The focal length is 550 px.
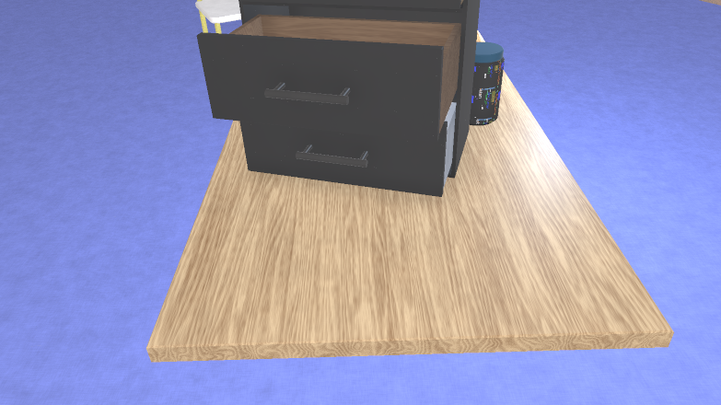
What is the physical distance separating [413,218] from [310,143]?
0.654 ft

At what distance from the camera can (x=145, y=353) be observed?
1563mm

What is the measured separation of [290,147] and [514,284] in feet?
1.310

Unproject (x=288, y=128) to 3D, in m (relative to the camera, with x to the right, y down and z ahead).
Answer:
(-0.112, -0.115, 0.851)

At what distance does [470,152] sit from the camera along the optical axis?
37.95 inches

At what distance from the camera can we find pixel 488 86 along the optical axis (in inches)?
39.21

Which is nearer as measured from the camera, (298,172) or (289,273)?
(289,273)

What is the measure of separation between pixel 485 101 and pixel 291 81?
1.421 feet

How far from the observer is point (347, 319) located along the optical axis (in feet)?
2.129

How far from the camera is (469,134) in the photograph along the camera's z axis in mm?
1017

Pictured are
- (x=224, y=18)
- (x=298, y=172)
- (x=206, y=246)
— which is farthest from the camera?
(x=224, y=18)

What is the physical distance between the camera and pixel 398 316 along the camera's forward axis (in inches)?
25.65

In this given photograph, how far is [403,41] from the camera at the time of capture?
2.704 feet

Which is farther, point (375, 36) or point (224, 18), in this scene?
point (224, 18)

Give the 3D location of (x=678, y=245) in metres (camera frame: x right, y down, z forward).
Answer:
(1.066, 0.143, 1.890)

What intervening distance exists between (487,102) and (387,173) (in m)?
0.291

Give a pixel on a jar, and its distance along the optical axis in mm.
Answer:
(486, 83), 991 mm

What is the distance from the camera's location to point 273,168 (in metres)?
0.905
